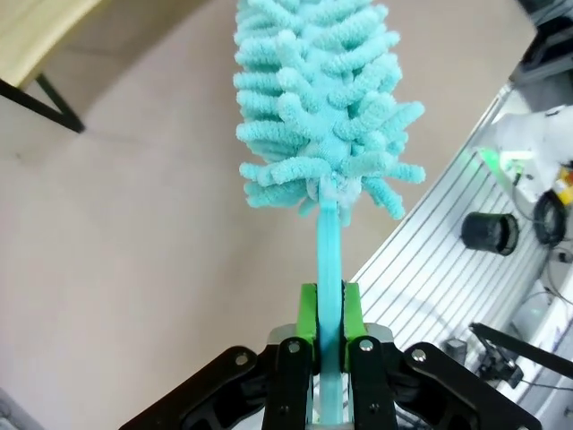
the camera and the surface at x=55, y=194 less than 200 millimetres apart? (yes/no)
No
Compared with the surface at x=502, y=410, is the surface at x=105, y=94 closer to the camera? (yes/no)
No
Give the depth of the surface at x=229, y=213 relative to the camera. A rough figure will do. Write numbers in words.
Three hundred seventy-five millimetres
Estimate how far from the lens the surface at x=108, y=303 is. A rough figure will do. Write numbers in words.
Three hundred forty-nine millimetres
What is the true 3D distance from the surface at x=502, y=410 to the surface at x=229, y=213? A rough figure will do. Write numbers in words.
Three hundred thirty-nine millimetres
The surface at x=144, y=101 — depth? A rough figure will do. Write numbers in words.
Three hundred forty-six millimetres
